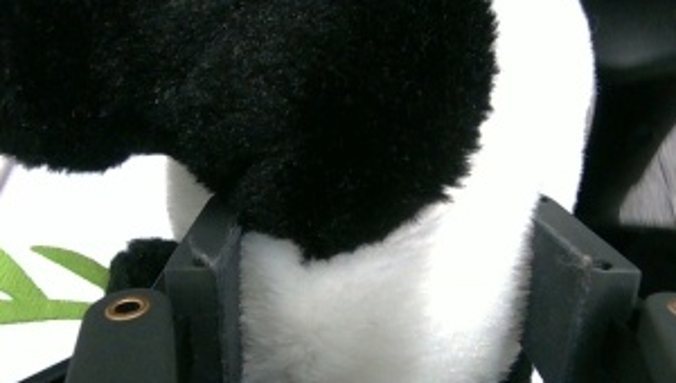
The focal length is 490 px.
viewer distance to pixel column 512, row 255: 8.6 centimetres
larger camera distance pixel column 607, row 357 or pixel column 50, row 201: pixel column 50, row 201
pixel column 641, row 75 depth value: 29.7 centimetres
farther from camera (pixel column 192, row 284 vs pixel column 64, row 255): pixel column 64, row 255
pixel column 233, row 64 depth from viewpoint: 7.7 centimetres
